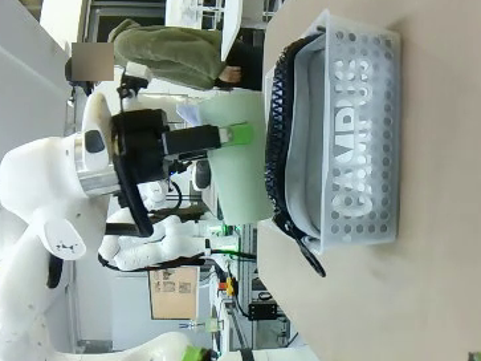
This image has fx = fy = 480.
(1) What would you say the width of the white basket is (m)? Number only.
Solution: 0.083
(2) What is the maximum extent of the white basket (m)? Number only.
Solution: 0.197
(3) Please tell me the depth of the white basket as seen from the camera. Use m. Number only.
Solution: 0.427
